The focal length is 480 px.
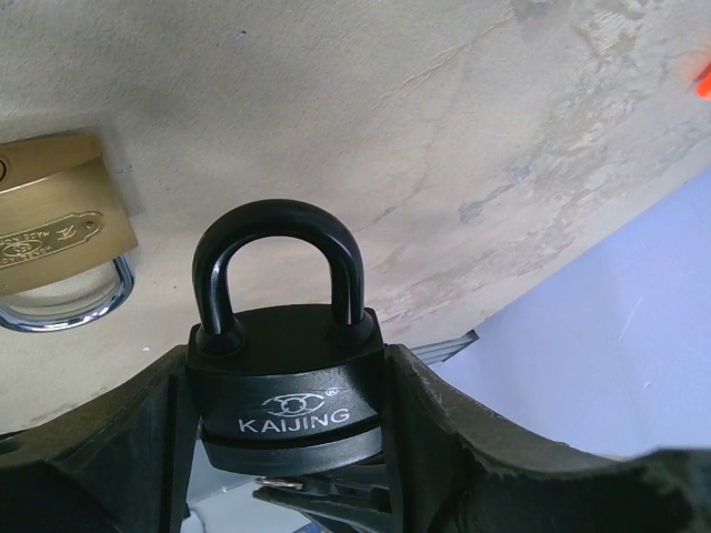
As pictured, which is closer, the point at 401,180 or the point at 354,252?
the point at 354,252

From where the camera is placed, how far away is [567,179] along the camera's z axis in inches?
14.48

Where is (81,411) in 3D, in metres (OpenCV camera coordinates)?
(-0.052, 0.027, 0.086)

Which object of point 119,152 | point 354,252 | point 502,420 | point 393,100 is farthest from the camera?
point 393,100

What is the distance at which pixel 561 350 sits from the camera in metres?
0.676

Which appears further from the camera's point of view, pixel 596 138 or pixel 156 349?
pixel 596 138

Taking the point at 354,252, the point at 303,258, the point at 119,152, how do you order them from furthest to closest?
the point at 303,258 > the point at 119,152 > the point at 354,252

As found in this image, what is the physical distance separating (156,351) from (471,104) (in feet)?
0.744

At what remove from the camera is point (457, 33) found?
0.592 feet

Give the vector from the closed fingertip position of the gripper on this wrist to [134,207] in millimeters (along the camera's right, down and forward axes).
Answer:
(-64, -49, 27)

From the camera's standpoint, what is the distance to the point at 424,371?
11.5 centimetres

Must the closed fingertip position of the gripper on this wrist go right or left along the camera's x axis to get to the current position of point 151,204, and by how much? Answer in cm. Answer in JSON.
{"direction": "left", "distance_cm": 5.9}

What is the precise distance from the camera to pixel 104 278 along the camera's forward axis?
20.1cm

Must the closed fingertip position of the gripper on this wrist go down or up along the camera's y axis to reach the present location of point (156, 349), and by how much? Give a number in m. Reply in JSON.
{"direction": "down", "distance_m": 0.025}

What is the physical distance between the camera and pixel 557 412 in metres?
0.681

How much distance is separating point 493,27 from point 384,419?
0.152 meters

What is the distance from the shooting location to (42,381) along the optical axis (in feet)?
0.827

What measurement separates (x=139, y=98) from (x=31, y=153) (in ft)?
0.111

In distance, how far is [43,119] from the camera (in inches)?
5.02

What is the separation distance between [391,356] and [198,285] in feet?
0.176

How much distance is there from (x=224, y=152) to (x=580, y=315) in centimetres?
60.6

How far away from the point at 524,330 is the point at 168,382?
673 millimetres

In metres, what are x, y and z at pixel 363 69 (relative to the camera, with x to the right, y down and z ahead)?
(0.003, -0.071, 0.172)

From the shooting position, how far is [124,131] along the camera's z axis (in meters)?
0.144

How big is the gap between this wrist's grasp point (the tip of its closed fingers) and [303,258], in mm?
132

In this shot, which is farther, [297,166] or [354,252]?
[297,166]

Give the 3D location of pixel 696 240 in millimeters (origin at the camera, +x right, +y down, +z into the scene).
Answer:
(390, -30, 575)
